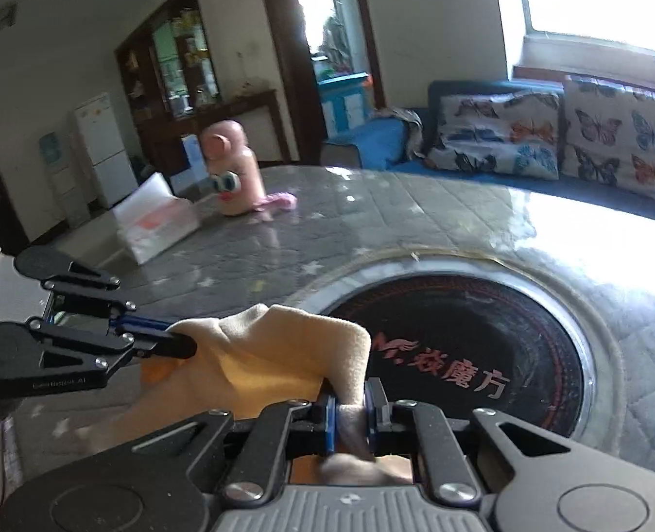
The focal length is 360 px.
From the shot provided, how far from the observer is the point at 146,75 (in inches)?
148.68

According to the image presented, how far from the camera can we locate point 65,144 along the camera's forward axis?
3.506m

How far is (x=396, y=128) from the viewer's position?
1.577 metres

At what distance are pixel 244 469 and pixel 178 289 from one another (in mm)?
396

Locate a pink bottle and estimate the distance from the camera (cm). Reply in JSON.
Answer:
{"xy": [231, 177], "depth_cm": 53.7}

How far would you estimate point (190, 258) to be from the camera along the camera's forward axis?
48.5cm

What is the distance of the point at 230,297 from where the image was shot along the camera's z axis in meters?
0.379

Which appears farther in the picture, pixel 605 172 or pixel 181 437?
pixel 605 172

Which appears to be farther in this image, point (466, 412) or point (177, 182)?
point (177, 182)

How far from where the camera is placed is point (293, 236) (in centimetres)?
46.8

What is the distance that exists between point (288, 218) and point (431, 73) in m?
1.735

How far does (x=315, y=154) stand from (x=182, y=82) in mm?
2590

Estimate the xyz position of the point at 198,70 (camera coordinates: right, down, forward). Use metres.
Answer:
(-1.322, -2.011, 3.121)

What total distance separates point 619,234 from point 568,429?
11.60 inches

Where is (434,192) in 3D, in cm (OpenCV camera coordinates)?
(15.4, -10.9, 50.4)

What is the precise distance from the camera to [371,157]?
147.0 centimetres

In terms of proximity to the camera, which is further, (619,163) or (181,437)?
(619,163)

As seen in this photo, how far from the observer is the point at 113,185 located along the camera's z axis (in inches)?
151.77
